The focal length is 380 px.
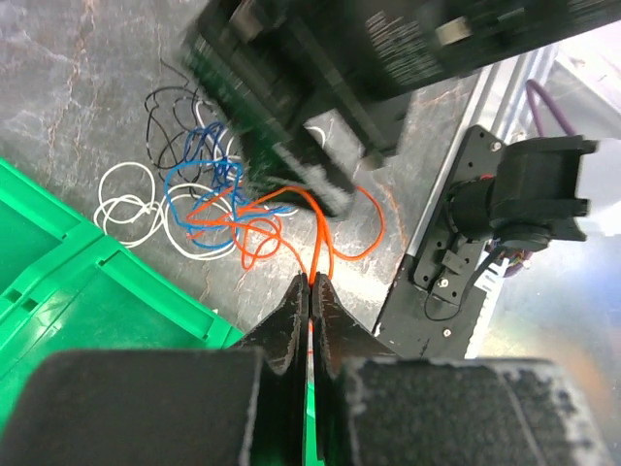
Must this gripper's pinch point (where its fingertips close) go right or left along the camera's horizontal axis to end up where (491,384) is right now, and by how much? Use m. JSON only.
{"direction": "right", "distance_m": 0.017}

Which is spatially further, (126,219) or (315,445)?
(126,219)

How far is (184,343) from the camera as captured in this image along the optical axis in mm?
326

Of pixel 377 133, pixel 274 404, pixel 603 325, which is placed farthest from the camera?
pixel 603 325

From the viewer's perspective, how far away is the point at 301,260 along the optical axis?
1.195 feet

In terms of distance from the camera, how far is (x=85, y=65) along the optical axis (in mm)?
315

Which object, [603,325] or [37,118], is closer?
[37,118]

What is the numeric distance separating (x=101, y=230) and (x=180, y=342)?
11.3cm

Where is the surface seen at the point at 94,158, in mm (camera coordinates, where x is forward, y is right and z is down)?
(313, -184, -62)

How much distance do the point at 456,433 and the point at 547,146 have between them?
12.81 inches

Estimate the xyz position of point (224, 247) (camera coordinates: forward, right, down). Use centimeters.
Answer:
(34.3, -8.3, 1.2)

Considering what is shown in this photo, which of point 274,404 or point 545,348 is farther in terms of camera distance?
point 545,348

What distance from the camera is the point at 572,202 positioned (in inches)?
10.72

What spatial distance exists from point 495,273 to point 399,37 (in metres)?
0.377

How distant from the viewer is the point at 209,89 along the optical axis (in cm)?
13.7

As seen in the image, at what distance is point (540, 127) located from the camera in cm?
46.7

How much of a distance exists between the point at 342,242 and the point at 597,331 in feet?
1.216

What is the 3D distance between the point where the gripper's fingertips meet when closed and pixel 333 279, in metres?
0.229

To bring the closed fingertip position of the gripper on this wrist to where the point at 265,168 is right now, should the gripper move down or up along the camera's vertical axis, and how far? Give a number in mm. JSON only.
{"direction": "up", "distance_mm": 52}

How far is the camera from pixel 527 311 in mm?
450

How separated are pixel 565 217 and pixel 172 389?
0.310 metres

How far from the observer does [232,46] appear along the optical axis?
12.3 cm

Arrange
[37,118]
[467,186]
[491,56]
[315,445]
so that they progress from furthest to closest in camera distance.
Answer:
[467,186] > [37,118] > [491,56] > [315,445]

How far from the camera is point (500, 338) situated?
0.434 m

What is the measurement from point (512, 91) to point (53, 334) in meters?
0.543

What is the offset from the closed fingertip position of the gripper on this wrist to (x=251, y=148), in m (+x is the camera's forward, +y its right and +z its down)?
(0.024, -0.027, -0.059)

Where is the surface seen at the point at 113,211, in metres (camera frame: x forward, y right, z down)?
(0.315, -0.170, -0.019)
